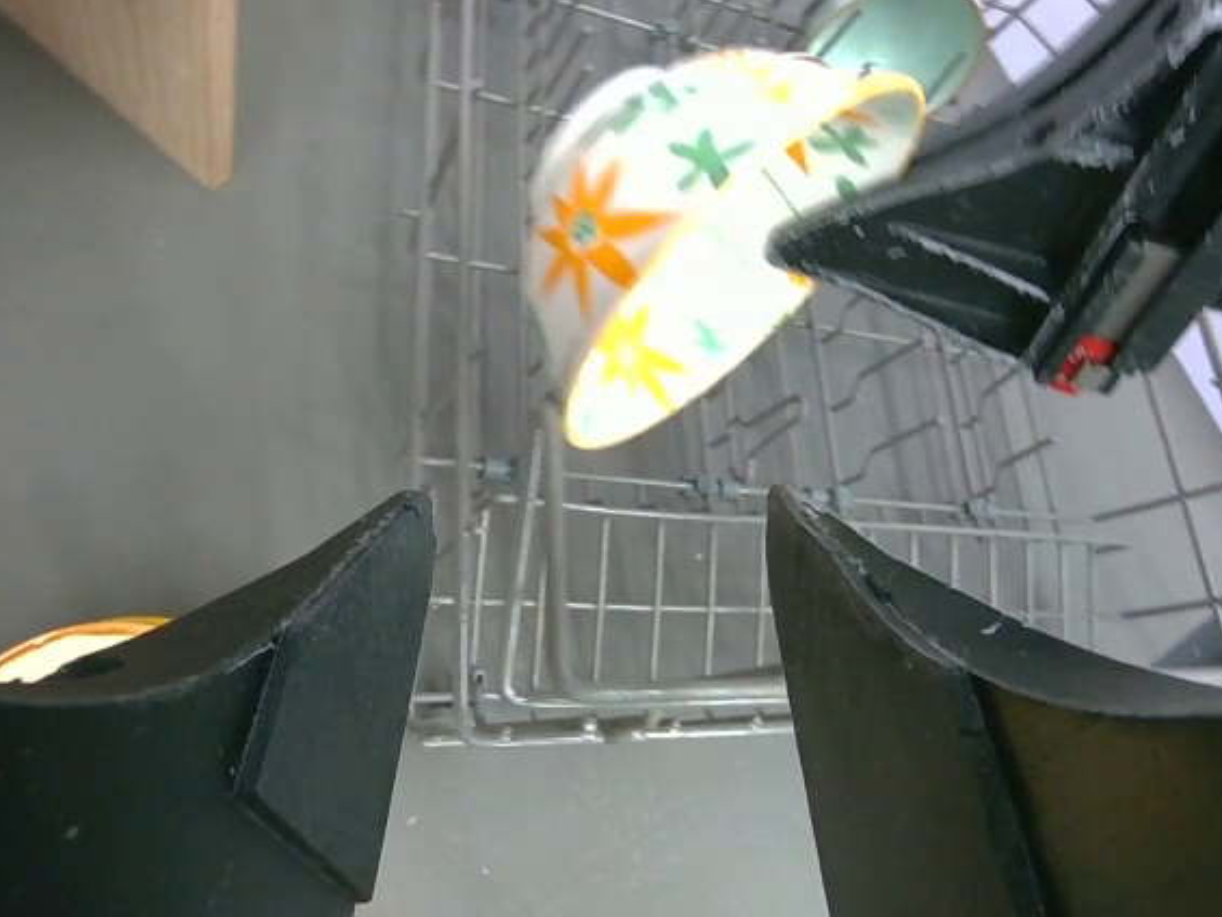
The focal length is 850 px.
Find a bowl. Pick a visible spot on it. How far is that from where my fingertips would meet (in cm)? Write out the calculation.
Where the fingertips would meet: at (595, 508), depth: about 14.9 cm
Bowl: at (615, 258), depth: about 17.3 cm
Forward = object depth - fingertip depth = 17.3 - 14.9 = 2.4 cm
Right of the fingertips: about 0.4 cm
Down from the fingertips: about -4.8 cm
Straight-line distance = sqrt(forward^2 + right^2 + down^2) = sqrt(2.4^2 + 0.4^2 + (-4.8)^2) = 5.4 cm
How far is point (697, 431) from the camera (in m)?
0.498
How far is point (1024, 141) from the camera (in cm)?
20.8
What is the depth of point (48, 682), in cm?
7.0
